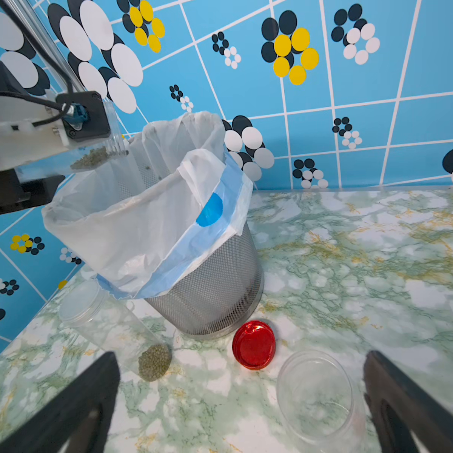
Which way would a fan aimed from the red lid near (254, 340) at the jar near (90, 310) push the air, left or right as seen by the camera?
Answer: Left.
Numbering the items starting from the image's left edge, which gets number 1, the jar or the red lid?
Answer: The jar.
